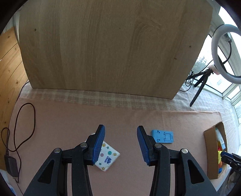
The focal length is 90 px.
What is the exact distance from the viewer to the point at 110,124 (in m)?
0.229

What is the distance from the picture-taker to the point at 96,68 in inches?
7.98

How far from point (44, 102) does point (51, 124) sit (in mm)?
82

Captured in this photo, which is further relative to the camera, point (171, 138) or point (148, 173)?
point (171, 138)

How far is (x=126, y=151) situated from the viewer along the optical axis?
0.202m

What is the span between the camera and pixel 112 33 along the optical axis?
14.3 cm

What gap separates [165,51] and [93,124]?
24.9 cm

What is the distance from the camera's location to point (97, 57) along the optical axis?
181 millimetres

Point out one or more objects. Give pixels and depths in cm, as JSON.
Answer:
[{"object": "tissue pack", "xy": [107, 157], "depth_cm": 16.2}]

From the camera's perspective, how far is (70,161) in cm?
6.1

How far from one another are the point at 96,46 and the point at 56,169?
0.204 m

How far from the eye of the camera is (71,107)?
231 mm

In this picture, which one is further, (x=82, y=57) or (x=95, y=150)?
(x=82, y=57)

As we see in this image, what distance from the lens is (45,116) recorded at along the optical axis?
19.8 centimetres

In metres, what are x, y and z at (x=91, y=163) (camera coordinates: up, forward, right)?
(-0.051, 0.063, -0.025)

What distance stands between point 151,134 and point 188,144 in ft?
0.519

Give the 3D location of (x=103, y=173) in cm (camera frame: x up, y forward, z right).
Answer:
(-16.0, 16.4, -3.9)

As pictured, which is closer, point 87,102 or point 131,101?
point 87,102
